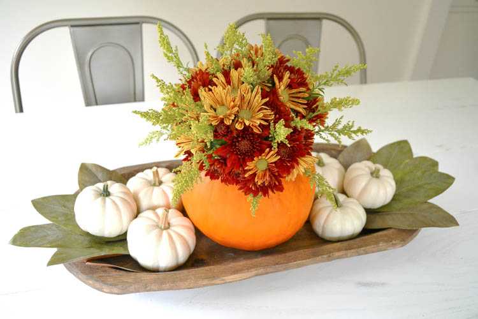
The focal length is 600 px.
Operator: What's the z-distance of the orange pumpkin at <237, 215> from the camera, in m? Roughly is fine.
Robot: Estimated at 0.84 meters.
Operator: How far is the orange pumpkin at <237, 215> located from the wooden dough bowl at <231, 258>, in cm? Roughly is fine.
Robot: approx 8 centimeters
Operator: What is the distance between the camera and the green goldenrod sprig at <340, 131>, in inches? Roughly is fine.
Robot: Somewhere near 32 inches.
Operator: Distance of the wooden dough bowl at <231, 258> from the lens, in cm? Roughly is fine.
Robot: 88 centimeters, roughly.
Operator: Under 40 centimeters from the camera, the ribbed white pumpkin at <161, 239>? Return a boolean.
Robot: false
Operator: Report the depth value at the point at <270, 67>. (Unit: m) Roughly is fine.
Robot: Depth: 0.79 meters.
